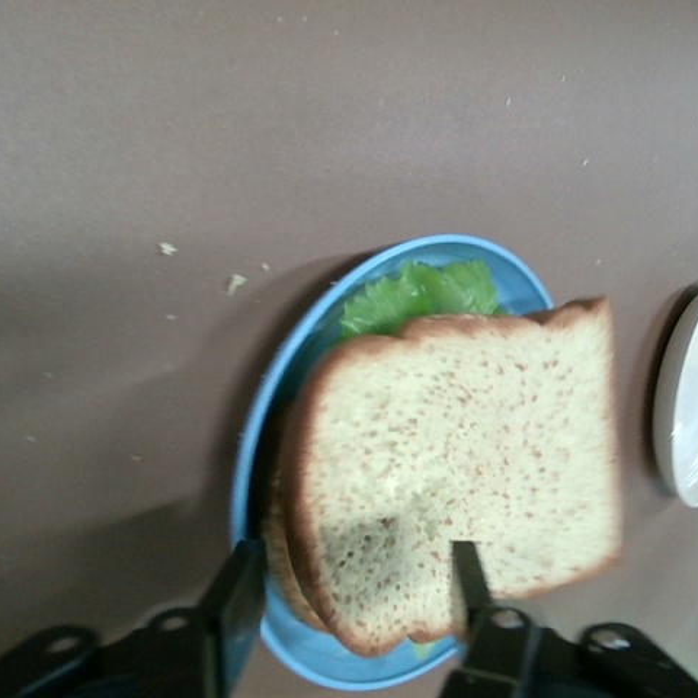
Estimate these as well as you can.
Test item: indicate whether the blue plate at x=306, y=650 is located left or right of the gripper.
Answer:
Left
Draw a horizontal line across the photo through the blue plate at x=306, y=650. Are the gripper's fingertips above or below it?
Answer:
Above
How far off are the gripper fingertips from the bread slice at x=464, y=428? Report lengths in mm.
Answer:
63 millimeters
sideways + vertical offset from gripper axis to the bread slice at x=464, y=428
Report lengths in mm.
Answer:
36 millimeters to the right and 33 millimeters up
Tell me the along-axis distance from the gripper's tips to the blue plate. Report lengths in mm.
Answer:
56 millimeters
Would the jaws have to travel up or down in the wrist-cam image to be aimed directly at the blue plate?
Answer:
Down
